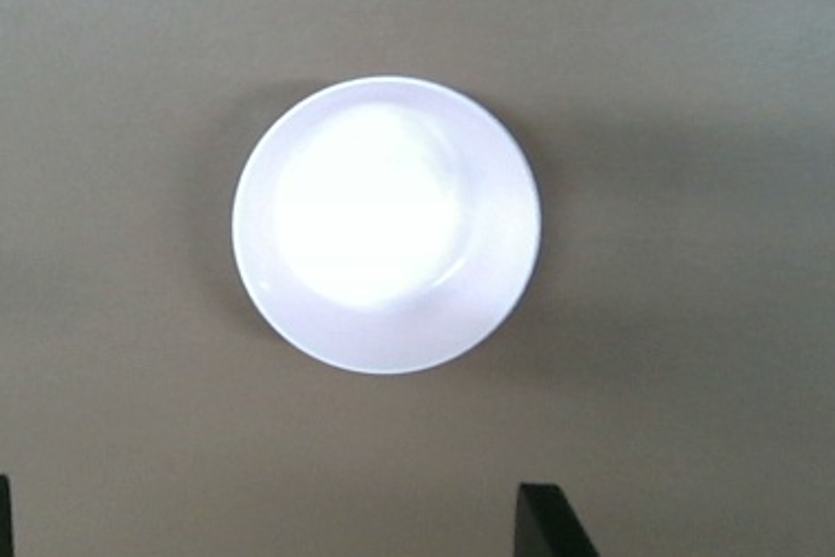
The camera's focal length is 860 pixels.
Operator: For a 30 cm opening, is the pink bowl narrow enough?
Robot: yes
